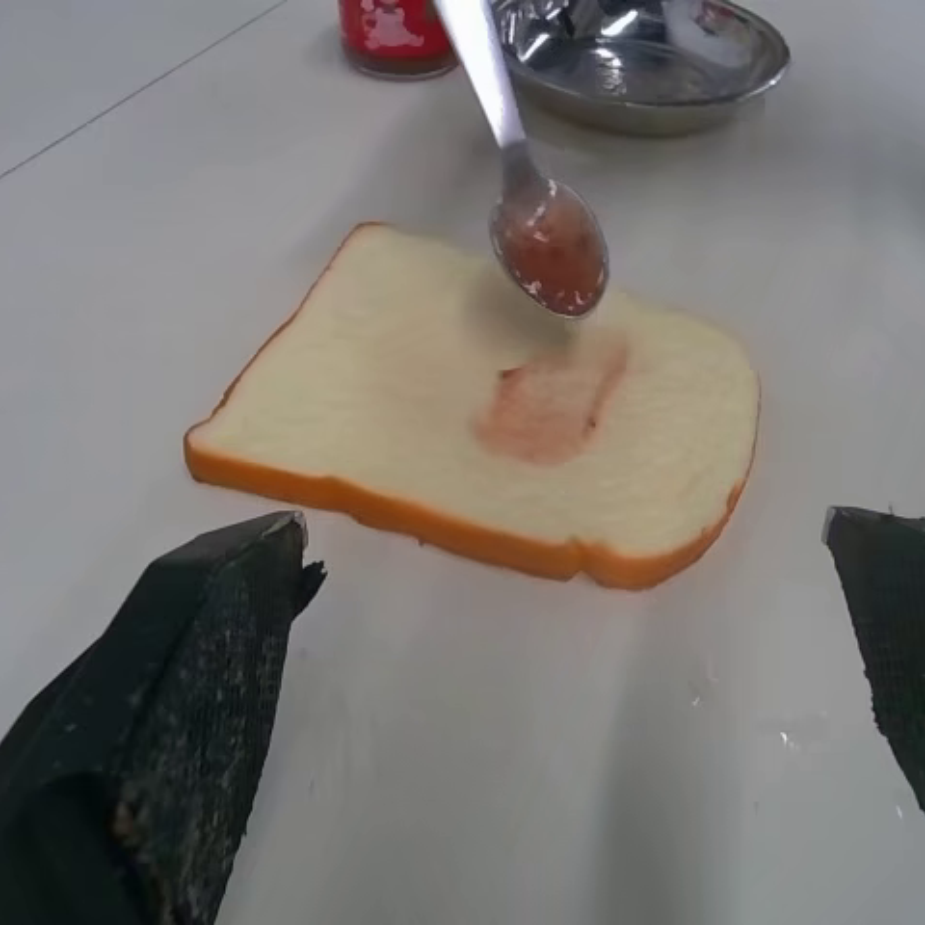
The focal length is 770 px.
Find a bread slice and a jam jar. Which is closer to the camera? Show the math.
Bread slice: pixel (463, 432), depth ≈ 20.3 cm
Jam jar: pixel (397, 29), depth ≈ 33.7 cm
Comparison: 20.3 < 33.7
Answer: bread slice
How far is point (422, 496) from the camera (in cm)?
18.9
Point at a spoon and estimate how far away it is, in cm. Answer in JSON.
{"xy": [542, 232], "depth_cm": 20.5}
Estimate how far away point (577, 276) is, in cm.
21.1
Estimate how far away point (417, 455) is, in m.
0.20
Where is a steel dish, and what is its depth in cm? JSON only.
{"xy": [646, 60], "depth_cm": 37.6}
